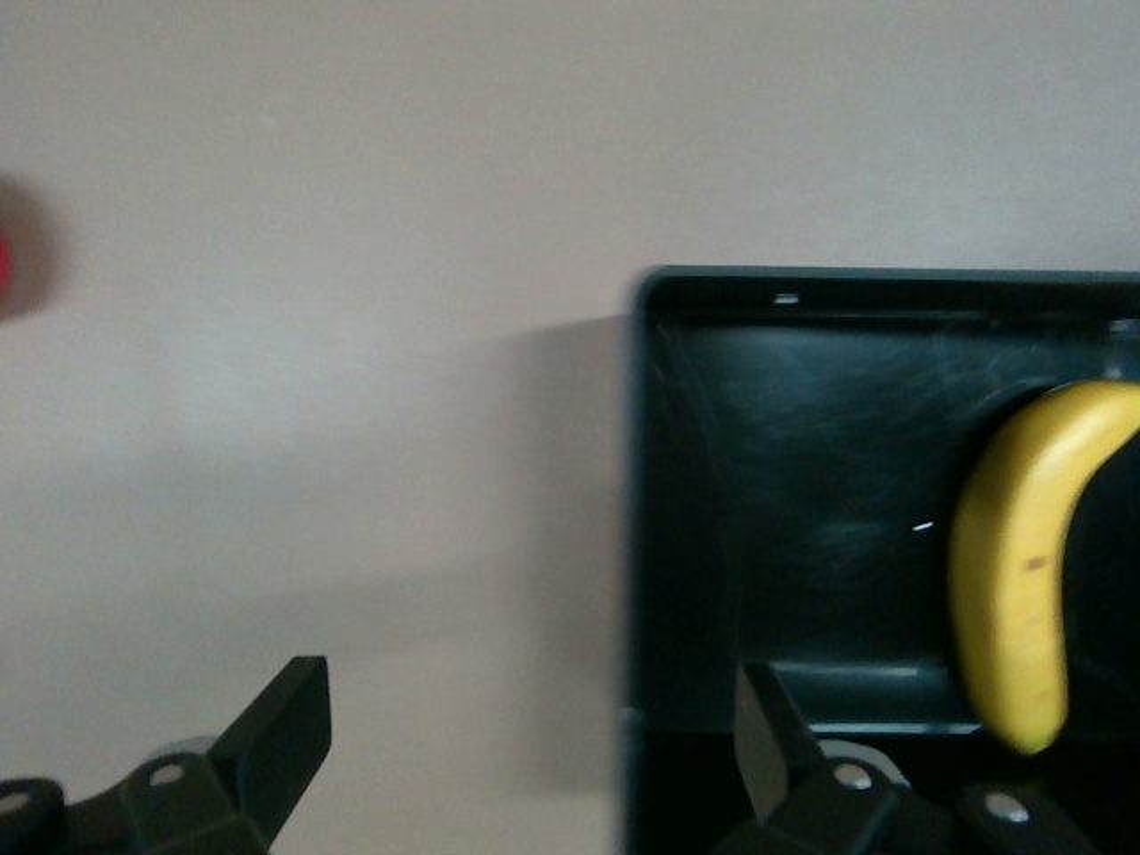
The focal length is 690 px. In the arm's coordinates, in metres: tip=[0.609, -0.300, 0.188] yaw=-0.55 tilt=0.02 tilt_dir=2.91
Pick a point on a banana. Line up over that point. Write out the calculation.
Banana: at (1023, 570)
Where the gripper would land: (563, 521)
Error right in the image: about 0.211 m
Error up in the image: about -0.017 m
Image right, in the arm's axes = (cos(yaw), sin(yaw)) = (cos(-0.55), sin(-0.55)) = (0.853, -0.523)
Image up, in the arm's axes = (-sin(yaw), cos(yaw)) = (0.523, 0.853)
Move = error right * image right + error up * image up = 0.211 * (0.853, -0.523) + (-0.017) * (0.523, 0.853) = (0.171, -0.125) m
Goal = tip + move = (0.609, -0.300) + (0.171, -0.125) = (0.780, -0.425) m
Length of the move = sqrt(0.171^2 + (-0.125)^2) = 0.212 m
Lined up to begin with (within 0.02 m)? 0.212 >= 0.02, so no
